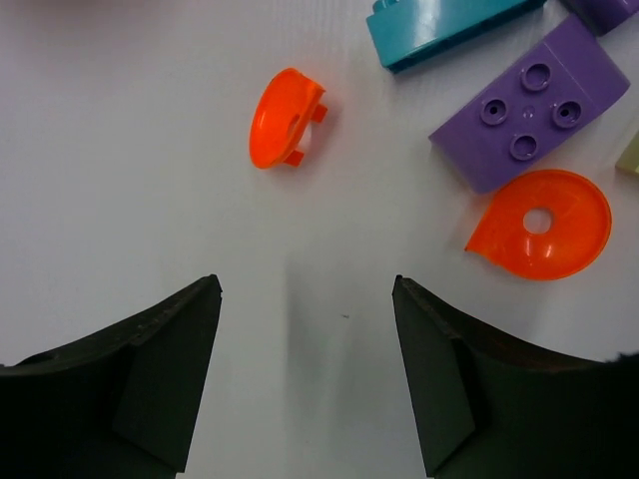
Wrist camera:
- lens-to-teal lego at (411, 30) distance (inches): 6
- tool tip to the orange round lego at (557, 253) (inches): 4
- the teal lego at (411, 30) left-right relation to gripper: right
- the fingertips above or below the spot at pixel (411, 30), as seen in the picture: below
